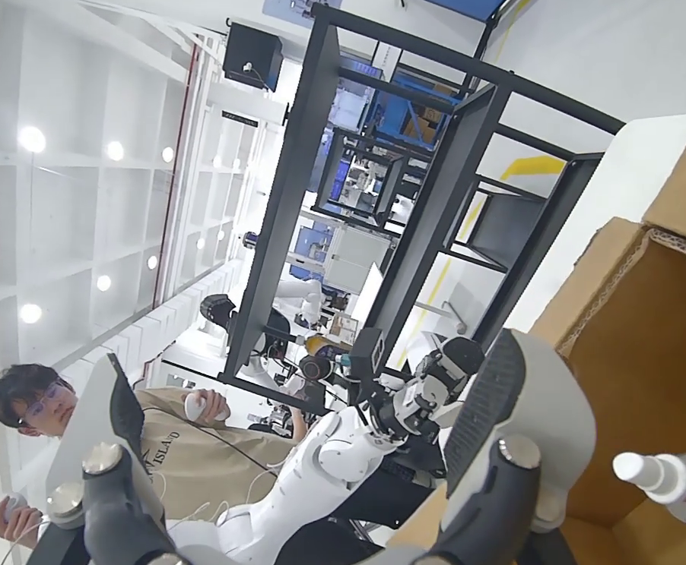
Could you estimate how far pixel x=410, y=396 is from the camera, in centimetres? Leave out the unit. 46.4
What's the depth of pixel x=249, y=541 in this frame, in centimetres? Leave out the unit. 59.7
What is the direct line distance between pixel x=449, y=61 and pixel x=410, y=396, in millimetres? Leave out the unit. 588
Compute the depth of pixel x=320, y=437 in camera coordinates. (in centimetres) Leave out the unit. 54.0
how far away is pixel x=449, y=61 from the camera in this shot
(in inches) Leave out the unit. 26.8
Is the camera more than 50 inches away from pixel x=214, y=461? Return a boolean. false
